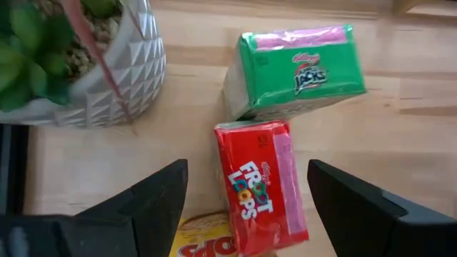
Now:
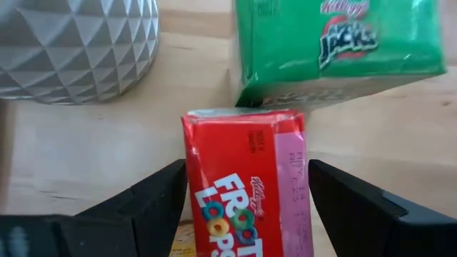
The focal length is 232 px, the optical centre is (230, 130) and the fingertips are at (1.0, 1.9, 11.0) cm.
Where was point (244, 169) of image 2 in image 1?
[257, 158]
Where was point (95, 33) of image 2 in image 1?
[122, 79]
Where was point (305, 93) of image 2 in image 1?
[286, 107]
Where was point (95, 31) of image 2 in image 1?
[122, 78]
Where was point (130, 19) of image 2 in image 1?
[146, 64]
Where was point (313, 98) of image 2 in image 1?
[291, 110]
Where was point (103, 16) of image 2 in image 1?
[130, 66]
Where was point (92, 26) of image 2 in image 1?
[121, 75]
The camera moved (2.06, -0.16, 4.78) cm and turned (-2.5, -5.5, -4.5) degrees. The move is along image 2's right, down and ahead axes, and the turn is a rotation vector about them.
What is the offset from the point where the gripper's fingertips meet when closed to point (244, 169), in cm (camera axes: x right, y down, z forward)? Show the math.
Match in image 1: (257, 158)
Lens distortion: small
Corrected for the turn = (257, 158) rotated by (2.5, 5.5, 4.5) degrees = (278, 151)
Parallax in x = 278 - 244 = 34 px
Pixels from centre = 278 - 230 = 48 px
Depth = (focal length · move right - pixels from centre · move ahead) / parallax = (232 · 2.06 - 48 · 4.78) / 34 = (477.92 - 229.44) / 34 = 248.48 / 34 = 7.3 cm
Right of the camera = (x - centre x) · depth / focal length = (244 - 230) · 7.3 / 232 = 0.4 cm
Down from the camera = (y - centre y) · depth / focal length = (169 - 130) · 7.3 / 232 = 1.2 cm
Offset = (right, down, depth) - fingertips = (0.4, 1.2, 7.3) - (1.0, 1.9, 11.0) = (-0.6, -0.7, -3.7) cm
Between the fingers? no
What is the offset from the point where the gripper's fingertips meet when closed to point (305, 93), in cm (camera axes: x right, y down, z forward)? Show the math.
Match in image 1: (286, 107)
Lens distortion: small
Corrected for the turn = (286, 107) rotated by (2.5, 5.5, 4.5) degrees = (313, 101)
Parallax in x = 313 - 305 = 8 px, too small to triangulate
Estimated depth ≈ 10.7 cm
Right of the camera = (x - centre x) · depth / focal length = (305 - 230) · 10.7 / 232 = 3.5 cm
Down from the camera = (y - centre y) · depth / focal length = (93 - 130) · 10.7 / 232 = -1.7 cm
Offset = (right, down, depth) - fingertips = (3.5, -1.7, 10.7) - (1.0, 1.9, 11.0) = (2.5, -3.6, -0.3) cm
Between the fingers? no
